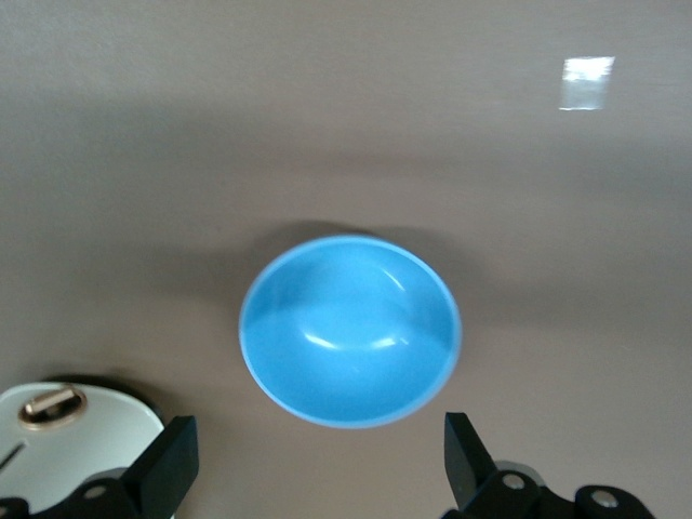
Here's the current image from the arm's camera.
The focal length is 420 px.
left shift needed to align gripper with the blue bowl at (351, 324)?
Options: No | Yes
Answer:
No
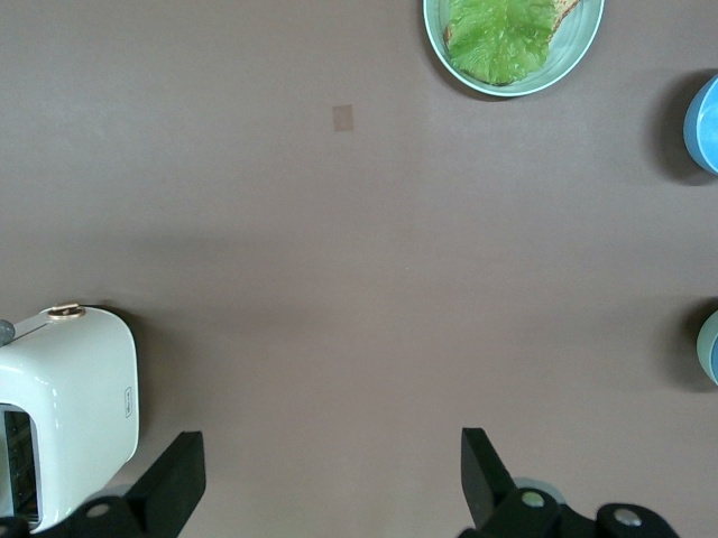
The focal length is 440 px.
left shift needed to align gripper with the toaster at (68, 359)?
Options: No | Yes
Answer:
Yes
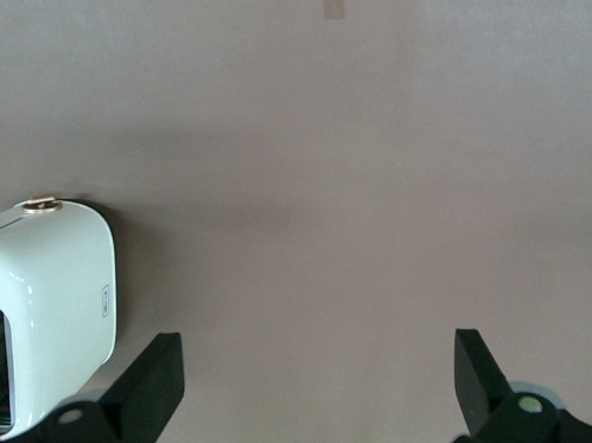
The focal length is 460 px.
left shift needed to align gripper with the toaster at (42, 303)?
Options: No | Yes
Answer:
Yes
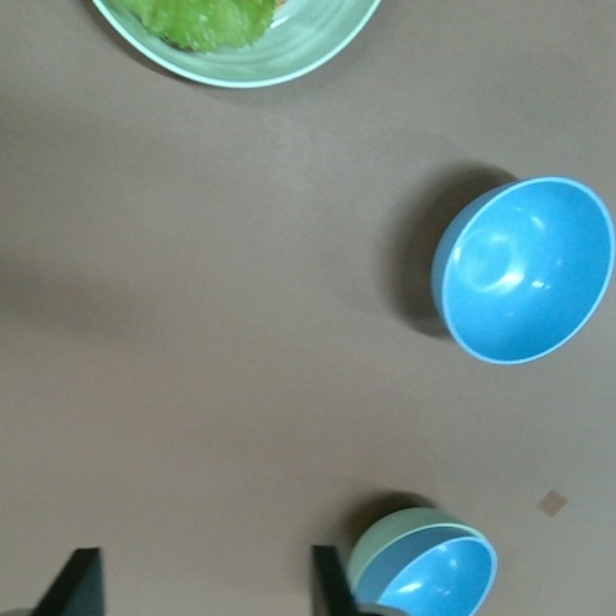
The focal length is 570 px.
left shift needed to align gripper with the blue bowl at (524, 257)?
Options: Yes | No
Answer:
No
